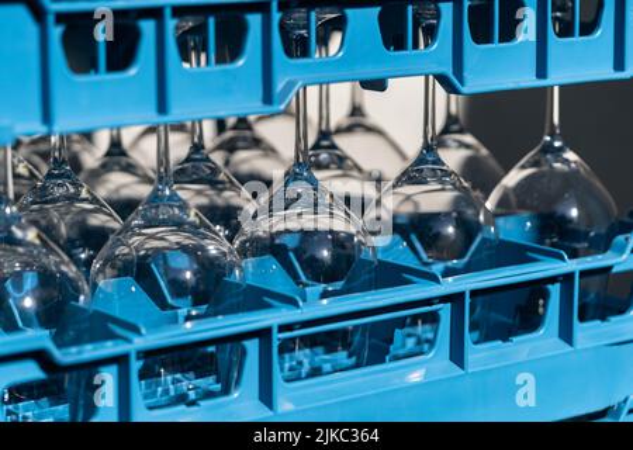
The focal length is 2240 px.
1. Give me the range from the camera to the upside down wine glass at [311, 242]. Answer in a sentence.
The camera sees the upside down wine glass at [311, 242] at a depth of 1.38 meters.
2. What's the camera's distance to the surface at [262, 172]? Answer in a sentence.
The surface at [262, 172] has a depth from the camera of 1.73 meters.
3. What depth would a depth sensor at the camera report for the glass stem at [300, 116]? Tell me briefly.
The depth of the glass stem at [300, 116] is 1.39 meters.
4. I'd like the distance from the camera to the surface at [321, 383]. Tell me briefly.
The camera depth at the surface at [321, 383] is 1.31 meters.
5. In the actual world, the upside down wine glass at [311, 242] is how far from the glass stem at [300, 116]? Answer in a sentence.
Measured point to point, the upside down wine glass at [311, 242] and the glass stem at [300, 116] are 0.08 meters apart.
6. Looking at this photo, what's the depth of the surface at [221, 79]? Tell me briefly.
The camera depth at the surface at [221, 79] is 1.22 meters.
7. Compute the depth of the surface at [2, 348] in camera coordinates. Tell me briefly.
The surface at [2, 348] is at a depth of 1.19 meters.
